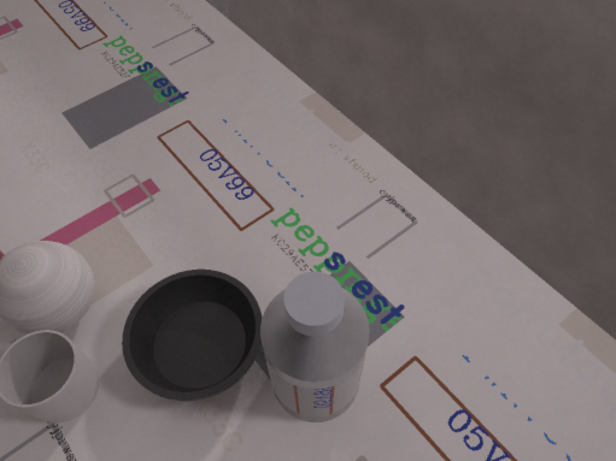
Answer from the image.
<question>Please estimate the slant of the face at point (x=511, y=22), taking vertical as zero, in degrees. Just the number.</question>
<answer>0</answer>
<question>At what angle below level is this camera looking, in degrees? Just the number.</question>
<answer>56</answer>
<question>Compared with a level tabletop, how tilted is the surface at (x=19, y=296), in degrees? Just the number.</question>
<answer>38</answer>
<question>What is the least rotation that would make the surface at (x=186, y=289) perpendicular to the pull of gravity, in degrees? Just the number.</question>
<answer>67</answer>
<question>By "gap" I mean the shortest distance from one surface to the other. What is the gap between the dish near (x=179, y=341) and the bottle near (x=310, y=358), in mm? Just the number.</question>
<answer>8</answer>
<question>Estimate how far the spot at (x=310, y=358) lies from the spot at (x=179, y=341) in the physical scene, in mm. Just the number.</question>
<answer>140</answer>
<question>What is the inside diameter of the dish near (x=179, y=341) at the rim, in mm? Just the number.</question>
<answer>85</answer>
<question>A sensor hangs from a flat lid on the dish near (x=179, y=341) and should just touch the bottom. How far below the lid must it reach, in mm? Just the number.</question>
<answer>23</answer>
